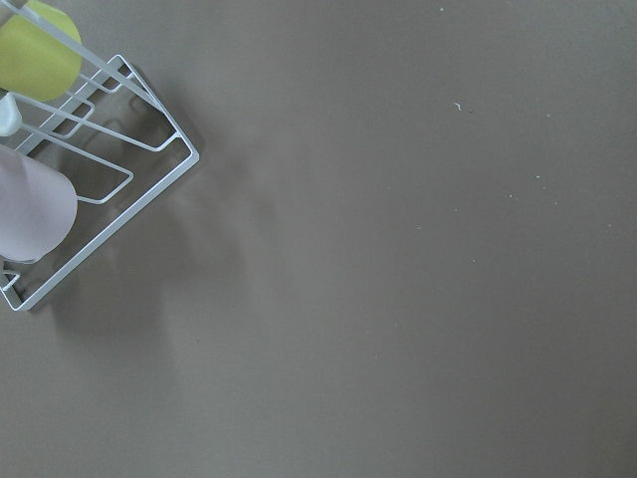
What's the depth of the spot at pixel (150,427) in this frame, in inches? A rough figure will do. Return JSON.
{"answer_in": 16}
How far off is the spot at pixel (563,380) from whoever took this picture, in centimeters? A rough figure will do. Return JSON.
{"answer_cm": 34}
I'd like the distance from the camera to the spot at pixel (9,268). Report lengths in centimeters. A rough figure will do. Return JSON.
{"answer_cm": 45}
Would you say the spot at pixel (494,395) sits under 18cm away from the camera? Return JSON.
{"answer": false}
